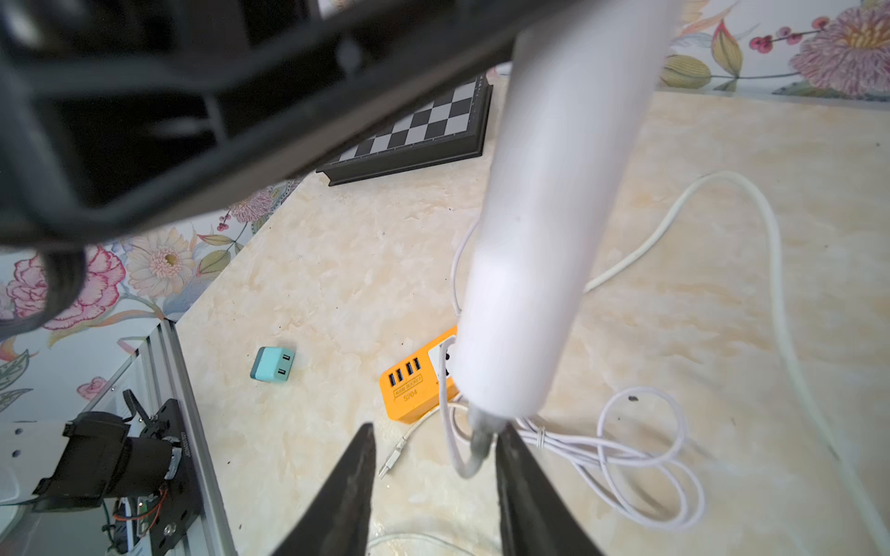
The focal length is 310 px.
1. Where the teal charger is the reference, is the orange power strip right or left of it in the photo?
right
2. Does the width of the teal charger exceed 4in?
no
